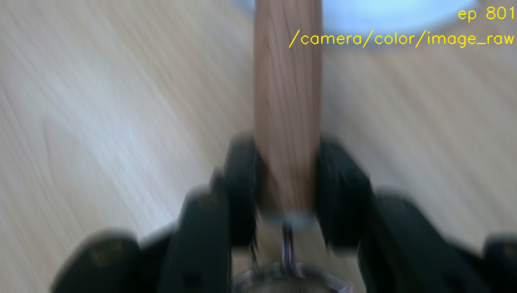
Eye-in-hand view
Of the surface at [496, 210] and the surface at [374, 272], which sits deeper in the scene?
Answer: The surface at [496, 210].
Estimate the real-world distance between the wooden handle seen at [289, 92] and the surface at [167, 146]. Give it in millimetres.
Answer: 73 mm.
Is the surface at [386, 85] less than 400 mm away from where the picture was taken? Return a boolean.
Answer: True
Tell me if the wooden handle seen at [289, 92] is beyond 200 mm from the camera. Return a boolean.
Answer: False
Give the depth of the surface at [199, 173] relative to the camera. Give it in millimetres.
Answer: 131 mm.
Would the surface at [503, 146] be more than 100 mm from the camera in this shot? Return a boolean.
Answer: True
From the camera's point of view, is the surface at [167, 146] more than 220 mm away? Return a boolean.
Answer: False
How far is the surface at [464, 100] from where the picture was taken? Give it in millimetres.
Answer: 145 mm.
